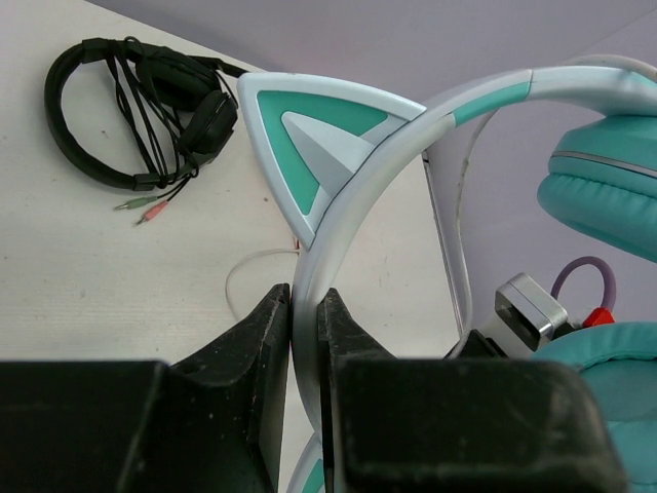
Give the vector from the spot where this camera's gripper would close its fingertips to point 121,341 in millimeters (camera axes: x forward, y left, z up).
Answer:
(245, 191, -73)

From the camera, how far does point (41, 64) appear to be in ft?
1.365

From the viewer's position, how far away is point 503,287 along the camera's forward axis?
27.8 cm

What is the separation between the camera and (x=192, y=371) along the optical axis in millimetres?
72

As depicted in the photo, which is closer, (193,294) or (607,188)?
(607,188)

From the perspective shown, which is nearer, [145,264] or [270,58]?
[145,264]

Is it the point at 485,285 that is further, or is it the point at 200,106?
the point at 485,285

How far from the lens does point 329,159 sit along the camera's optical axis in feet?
0.381

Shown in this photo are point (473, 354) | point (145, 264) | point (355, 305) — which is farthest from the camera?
point (355, 305)

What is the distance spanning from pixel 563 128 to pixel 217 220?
0.605 meters

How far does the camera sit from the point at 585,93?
11.6 cm

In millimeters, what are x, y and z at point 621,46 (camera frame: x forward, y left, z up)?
(628, -474, 320)

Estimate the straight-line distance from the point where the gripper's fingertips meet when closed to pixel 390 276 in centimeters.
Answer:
53.2

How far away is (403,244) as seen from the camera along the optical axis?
2.335 ft

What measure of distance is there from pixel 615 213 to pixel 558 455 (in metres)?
0.121

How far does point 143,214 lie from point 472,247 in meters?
0.619

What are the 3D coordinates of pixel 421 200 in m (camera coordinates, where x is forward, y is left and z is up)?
(0.782, -0.195, 0.096)

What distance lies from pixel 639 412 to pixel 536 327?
0.356 ft

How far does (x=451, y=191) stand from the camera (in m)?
0.850

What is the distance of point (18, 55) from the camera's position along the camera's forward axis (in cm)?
40.4

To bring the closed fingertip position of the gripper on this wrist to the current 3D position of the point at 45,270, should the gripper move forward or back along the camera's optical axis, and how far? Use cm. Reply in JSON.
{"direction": "forward", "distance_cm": 22.1}

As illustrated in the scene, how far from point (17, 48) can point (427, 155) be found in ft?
2.417

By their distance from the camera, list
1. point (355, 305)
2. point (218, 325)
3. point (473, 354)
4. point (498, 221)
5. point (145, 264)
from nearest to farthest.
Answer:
point (473, 354) < point (145, 264) < point (218, 325) < point (355, 305) < point (498, 221)

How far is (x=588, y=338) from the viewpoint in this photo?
170 mm

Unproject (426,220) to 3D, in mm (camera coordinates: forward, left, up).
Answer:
(777, -204, 58)

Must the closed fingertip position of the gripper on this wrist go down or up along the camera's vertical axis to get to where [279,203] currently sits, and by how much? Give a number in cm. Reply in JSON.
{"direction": "up", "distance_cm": 3.1}

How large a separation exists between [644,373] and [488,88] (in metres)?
0.135
